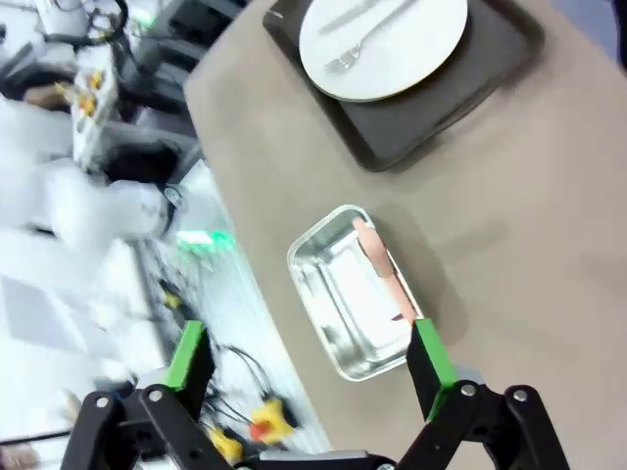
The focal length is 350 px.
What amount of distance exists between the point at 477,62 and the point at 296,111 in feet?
0.911

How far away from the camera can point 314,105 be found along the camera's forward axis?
499 mm

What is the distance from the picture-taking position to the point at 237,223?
590 millimetres

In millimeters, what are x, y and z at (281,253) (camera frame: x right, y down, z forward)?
(-49, 17, 528)

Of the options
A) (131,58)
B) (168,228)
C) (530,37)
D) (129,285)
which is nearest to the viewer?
(530,37)

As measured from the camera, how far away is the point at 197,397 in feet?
0.356

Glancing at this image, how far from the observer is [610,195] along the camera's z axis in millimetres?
270

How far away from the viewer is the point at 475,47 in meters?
0.354

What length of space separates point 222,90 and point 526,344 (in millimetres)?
654

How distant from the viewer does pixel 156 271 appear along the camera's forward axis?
1019mm

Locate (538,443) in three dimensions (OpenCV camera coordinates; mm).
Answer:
(58, 52, 68)

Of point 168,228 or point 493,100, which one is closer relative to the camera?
point 493,100

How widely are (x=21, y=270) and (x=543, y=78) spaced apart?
6.080 ft

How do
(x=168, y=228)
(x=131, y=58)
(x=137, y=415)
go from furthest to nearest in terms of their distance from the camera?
1. (x=131, y=58)
2. (x=168, y=228)
3. (x=137, y=415)

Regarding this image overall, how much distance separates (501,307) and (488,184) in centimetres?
13.5

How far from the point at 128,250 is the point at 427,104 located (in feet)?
3.484

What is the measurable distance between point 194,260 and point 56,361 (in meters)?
1.037

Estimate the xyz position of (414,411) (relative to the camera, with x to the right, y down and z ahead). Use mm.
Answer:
(123, 209, 390)

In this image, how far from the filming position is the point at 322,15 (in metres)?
0.474

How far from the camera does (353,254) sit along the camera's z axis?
45.5 cm

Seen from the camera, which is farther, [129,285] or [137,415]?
[129,285]

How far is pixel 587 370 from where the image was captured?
10.76 inches

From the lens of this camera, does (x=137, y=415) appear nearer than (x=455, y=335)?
Yes
